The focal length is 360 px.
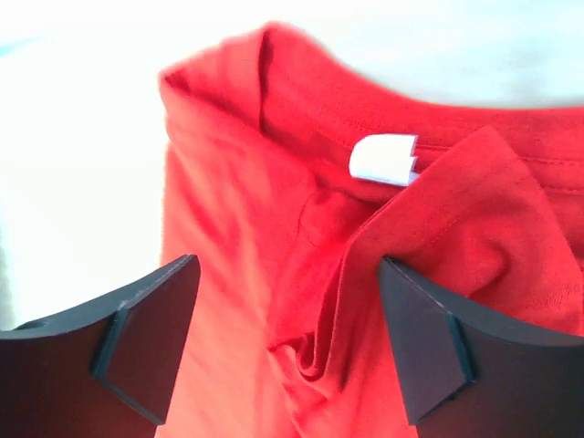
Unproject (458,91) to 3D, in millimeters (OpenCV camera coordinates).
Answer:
(59, -45, 127)

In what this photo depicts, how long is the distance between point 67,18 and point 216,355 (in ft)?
0.855

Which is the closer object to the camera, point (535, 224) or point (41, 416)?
point (41, 416)

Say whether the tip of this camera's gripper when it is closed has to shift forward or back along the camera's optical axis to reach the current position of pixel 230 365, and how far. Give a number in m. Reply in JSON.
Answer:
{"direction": "forward", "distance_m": 0.044}

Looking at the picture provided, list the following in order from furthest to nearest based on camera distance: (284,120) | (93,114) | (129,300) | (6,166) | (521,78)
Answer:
(6,166) → (93,114) → (284,120) → (521,78) → (129,300)

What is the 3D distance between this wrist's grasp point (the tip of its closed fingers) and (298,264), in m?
0.007

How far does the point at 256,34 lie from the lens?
0.167 metres

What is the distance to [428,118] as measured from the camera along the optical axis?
131mm

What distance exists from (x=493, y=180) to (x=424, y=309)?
5.0 centimetres

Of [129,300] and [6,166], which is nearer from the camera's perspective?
[129,300]

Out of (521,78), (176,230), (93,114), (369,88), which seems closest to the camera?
(521,78)

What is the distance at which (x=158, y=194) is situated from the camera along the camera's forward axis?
229mm

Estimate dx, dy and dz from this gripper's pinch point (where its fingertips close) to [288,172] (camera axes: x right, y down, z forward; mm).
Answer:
(1, -38, 6)

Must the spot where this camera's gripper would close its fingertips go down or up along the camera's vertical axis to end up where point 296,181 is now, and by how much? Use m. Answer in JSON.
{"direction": "up", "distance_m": 0.034}

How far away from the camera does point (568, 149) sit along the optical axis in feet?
0.358

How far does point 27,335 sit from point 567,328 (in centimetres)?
13.6

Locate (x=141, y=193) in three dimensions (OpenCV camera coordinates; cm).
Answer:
(-10.1, -1.6, 23.8)

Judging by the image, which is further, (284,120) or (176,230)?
(176,230)

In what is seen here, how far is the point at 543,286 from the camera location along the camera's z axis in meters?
0.109

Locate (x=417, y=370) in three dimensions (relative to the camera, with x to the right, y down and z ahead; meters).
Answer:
(0.035, 0.043, 0.099)

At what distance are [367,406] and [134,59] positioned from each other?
23.1cm

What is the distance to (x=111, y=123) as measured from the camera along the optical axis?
24.5 cm

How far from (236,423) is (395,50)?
0.201 meters

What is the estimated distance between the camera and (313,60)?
15.5cm

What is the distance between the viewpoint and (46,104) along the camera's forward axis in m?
0.291

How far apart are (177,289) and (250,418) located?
4.39 inches

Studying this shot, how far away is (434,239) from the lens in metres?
0.124
